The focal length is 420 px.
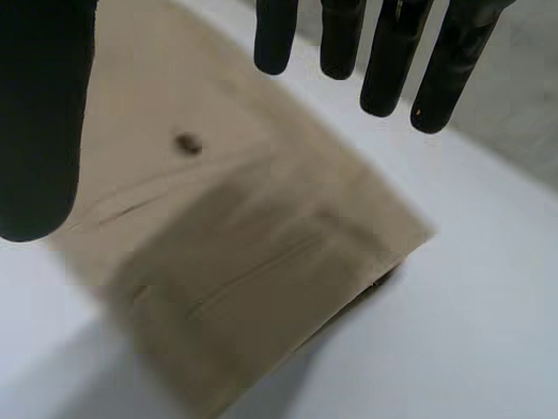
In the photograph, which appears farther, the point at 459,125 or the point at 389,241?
the point at 459,125

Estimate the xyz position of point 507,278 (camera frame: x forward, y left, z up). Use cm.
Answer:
(47.3, -25.3, -7.6)

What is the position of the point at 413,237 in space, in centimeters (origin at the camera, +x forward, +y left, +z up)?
(45.5, -14.3, -3.0)

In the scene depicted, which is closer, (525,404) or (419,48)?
(525,404)

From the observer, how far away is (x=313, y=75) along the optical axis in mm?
618

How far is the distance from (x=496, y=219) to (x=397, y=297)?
233 millimetres

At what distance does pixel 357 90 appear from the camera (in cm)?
63.5

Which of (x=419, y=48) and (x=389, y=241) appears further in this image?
(x=419, y=48)

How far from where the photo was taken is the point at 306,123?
51.9cm

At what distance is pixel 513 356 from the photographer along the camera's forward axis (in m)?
0.408

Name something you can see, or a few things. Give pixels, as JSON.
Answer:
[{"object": "small dark button", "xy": [185, 144]}]

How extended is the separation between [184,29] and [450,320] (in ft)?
1.559

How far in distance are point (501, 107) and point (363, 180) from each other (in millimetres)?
293

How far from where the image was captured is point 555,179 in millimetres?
636

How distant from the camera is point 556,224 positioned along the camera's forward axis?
23.19 inches

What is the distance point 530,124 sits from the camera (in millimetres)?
620

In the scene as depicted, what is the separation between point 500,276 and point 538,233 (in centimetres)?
13.4

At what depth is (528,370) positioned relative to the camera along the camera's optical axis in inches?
15.94
